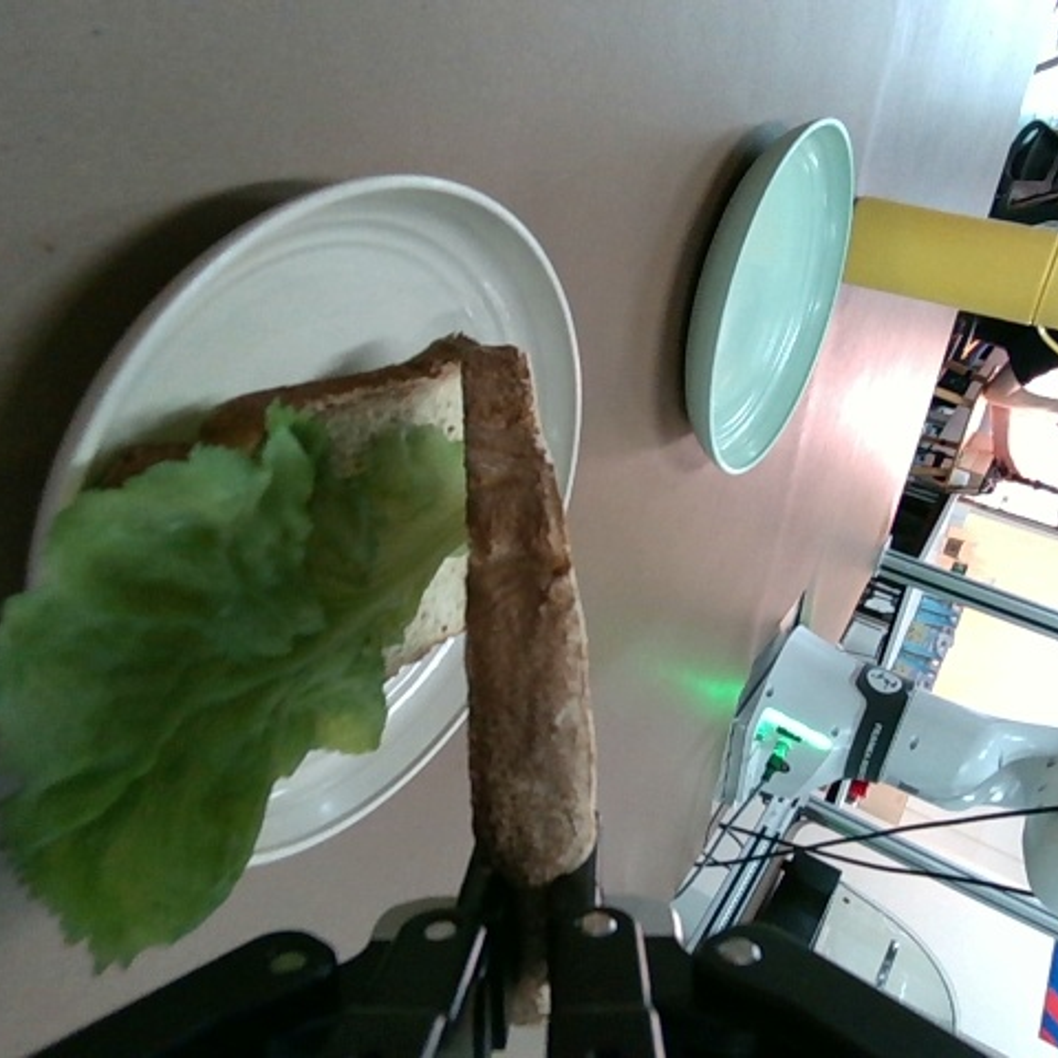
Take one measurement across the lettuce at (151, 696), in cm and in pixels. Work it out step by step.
Actual span ≈ 14.1 cm
Edge pixels: (3, 847), (417, 428)
Span in pixels = √((417 - 3)² + (847 - 428)²) = 589 px
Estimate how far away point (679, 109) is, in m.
0.36
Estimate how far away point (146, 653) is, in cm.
16.6
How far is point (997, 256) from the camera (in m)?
0.57
